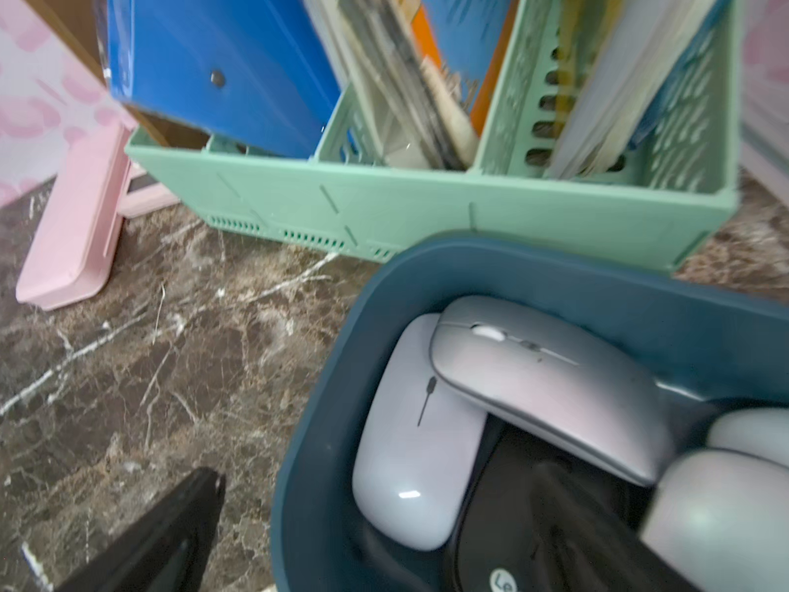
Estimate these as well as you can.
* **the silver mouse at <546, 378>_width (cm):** 5.2
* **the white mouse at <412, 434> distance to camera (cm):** 16.9
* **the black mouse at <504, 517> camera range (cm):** 14.8
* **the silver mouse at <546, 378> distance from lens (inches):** 5.7
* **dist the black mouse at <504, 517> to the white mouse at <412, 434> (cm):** 5.1
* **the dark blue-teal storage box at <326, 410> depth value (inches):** 6.2
